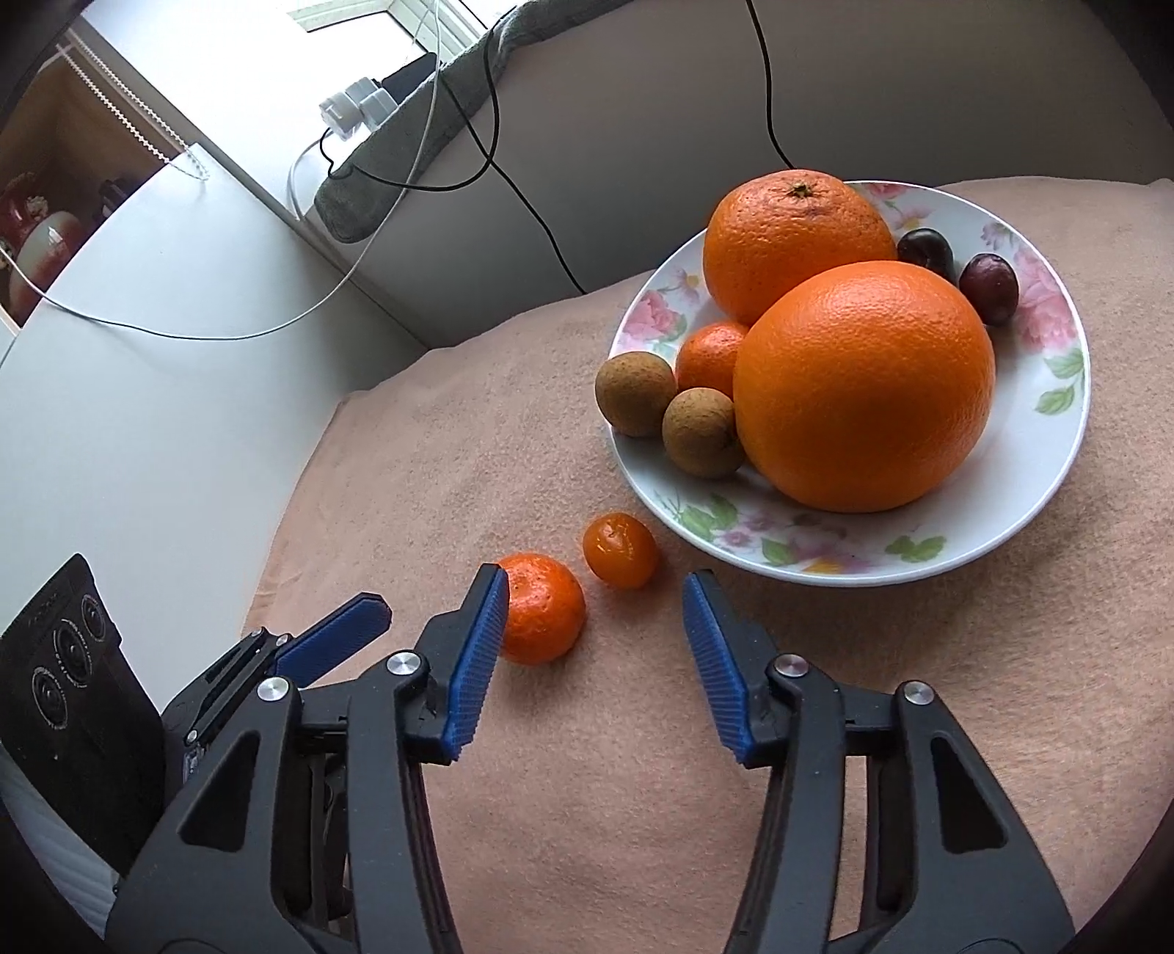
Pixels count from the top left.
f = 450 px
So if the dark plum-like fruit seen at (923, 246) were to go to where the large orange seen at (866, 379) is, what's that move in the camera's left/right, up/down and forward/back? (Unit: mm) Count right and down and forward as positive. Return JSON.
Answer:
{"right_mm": -59, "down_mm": 58, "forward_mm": -32}
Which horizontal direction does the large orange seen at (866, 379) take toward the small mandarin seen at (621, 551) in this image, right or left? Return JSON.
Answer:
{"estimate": "left"}
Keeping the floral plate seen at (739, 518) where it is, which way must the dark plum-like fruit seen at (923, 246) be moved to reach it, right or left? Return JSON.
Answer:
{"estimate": "left"}
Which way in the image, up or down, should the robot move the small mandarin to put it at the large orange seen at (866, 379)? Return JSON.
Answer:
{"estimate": "up"}
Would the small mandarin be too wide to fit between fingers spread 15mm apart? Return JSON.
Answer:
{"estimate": true}
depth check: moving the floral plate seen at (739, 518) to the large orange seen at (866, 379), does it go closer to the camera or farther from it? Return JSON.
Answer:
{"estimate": "closer"}
